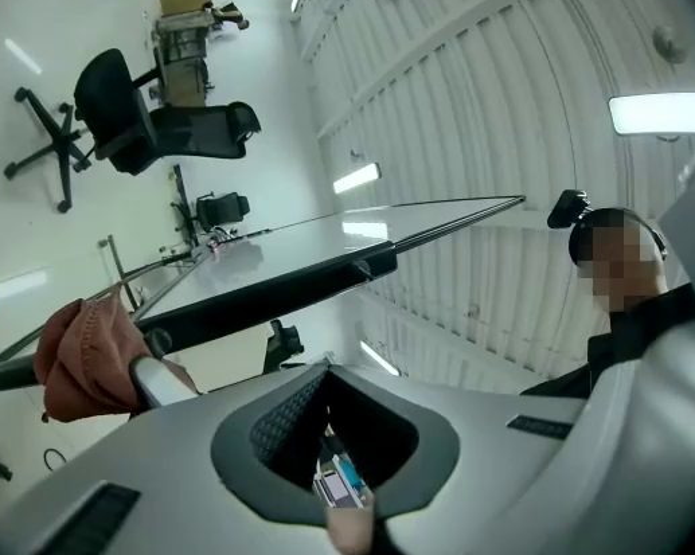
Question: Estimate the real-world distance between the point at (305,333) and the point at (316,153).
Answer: About 365.5cm apart.

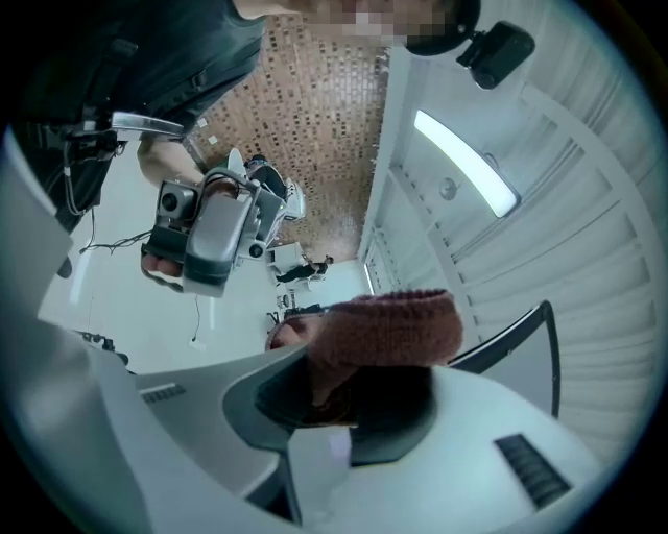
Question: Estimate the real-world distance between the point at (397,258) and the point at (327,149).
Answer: About 228.6cm apart.

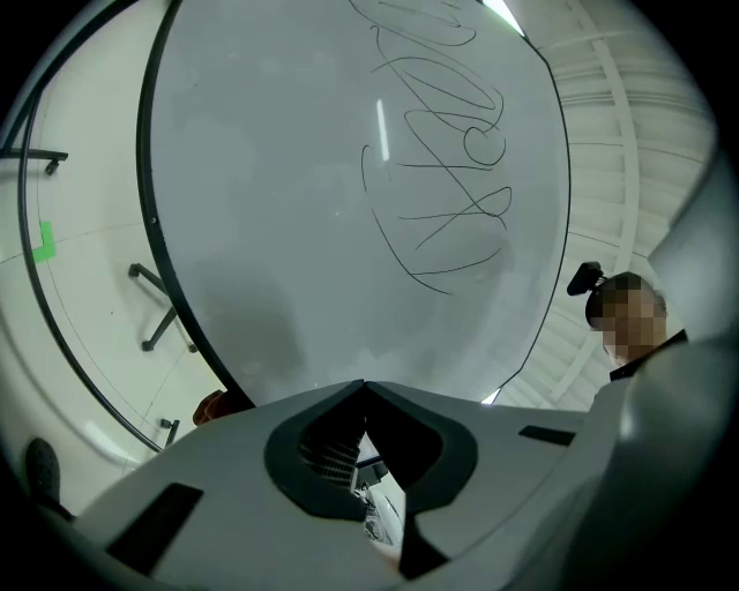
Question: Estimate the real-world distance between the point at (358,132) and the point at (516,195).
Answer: About 32.5cm apart.

